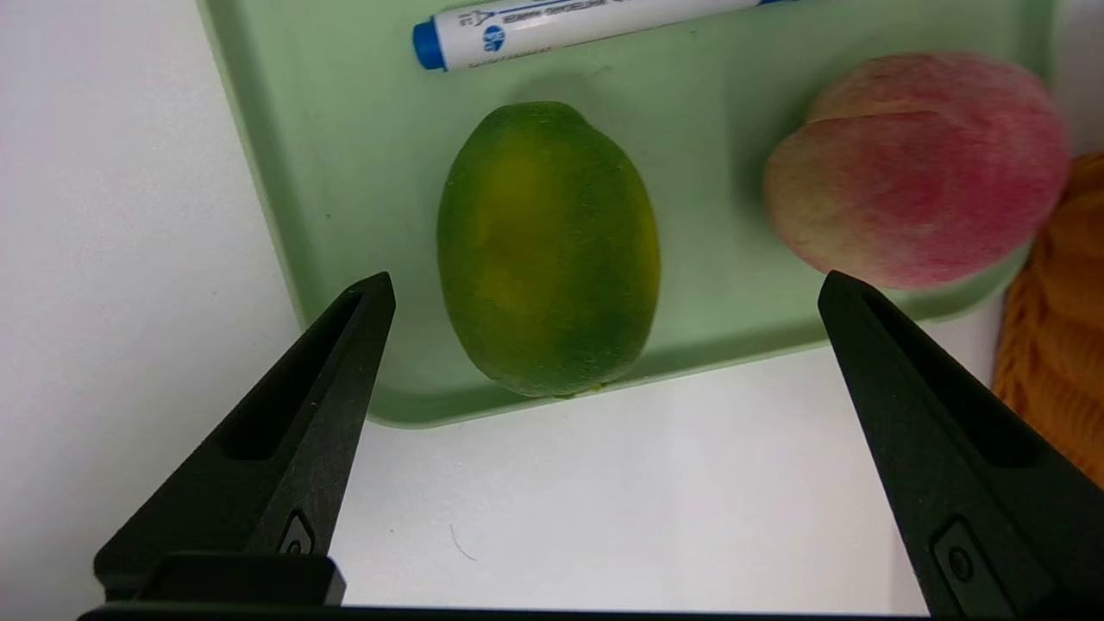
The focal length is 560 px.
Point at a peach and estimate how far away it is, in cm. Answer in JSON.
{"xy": [918, 173], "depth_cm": 14.6}
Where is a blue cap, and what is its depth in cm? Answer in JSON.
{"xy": [427, 44], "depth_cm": 16.4}
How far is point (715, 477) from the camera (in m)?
0.242
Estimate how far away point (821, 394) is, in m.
0.240
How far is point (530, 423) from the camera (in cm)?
22.1
